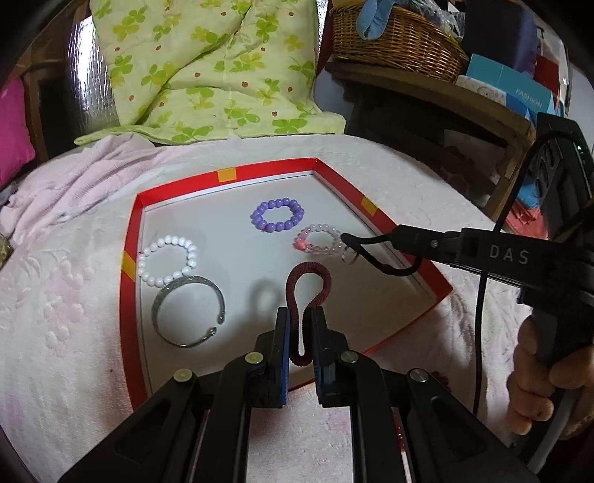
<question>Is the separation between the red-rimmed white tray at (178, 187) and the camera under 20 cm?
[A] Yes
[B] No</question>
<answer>[B]</answer>
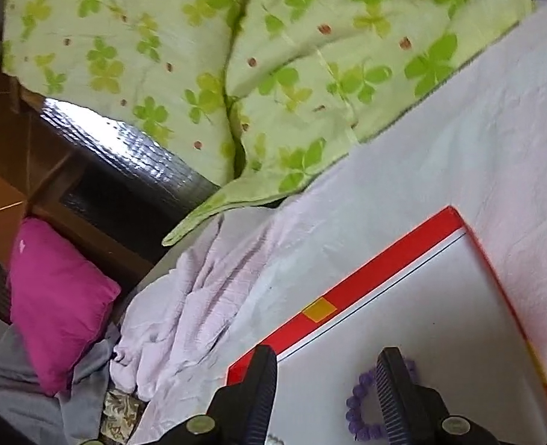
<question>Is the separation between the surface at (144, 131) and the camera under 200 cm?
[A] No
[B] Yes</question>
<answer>[B]</answer>
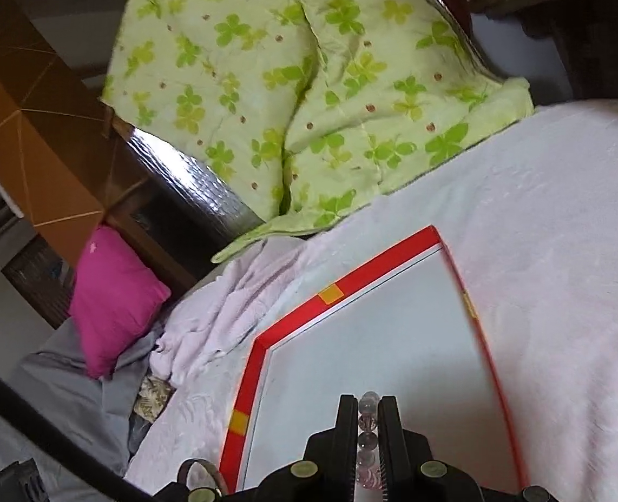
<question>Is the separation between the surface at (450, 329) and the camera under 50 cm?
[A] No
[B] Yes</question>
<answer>[B]</answer>
